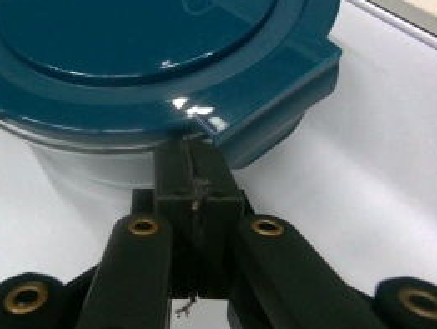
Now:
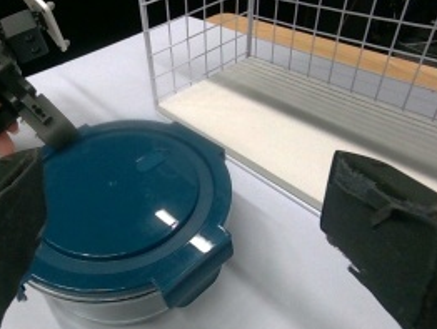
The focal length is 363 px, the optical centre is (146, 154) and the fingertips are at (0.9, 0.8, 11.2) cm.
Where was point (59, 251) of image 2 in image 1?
[32, 66]
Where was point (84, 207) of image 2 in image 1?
[78, 5]
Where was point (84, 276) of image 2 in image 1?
[76, 107]
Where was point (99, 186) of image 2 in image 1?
out of view
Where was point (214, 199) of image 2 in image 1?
out of view
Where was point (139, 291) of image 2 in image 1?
[174, 135]
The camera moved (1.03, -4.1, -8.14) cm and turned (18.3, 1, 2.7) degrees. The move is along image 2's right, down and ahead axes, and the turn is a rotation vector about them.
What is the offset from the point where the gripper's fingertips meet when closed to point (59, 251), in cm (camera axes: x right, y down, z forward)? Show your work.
In image 1: (32, 66)
Lens distortion: small
Without the rotation = (32, 66) rotated by (-18.3, -1, -2.7) degrees = (26, 189)
Shift in y = 189 - 251 = -62 px
Pixels from centre = 189 - 154 = 35 px
Depth = (focal length * move down - pixels from centre * move ahead) / shift = (363 * (-4.1) - 35 * (-8.14)) / (-62) = (-1488.3 - (-284.9)) / (-62) = -1203.4 / (-62) = 19.4 cm
Right of the camera = (x - centre x) * depth / focal length = (59 - 146) * 19.4 / 363 = -4.6 cm
Down from the camera = (y - centre y) * depth / focal length = (251 - 154) * 19.4 / 363 = 5.2 cm
Offset = (right, down, depth) - fingertips = (-4.6, 5.2, 19.4) - (0.9, 0.8, 11.2) = (-5.5, 4.4, 8.2) cm
Would the fingertips close on that exact spot? no
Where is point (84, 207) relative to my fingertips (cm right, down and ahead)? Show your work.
In image 1: (78, 5)
Lens distortion: small
Without the rotation = (78, 5) rotated by (-18.3, -1, -2.7) degrees = (73, 131)
Shift in y = 131 - 207 = -76 px
Pixels from centre = 131 - 154 = -23 px
Depth = (focal length * move down - pixels from centre * move ahead) / shift = (363 * (-4.1) - (-23) * (-8.14)) / (-76) = (-1488.3 - 187.22) / (-76) = -1675.52 / (-76) = 22.0 cm
Right of the camera = (x - centre x) * depth / focal length = (84 - 146) * 22.0 / 363 = -3.8 cm
Down from the camera = (y - centre y) * depth / focal length = (207 - 154) * 22.0 / 363 = 3.2 cm
Offset = (right, down, depth) - fingertips = (-3.8, 3.2, 22.0) - (0.9, 0.8, 11.2) = (-4.7, 2.4, 10.8) cm
Would the fingertips close on that exact spot? no
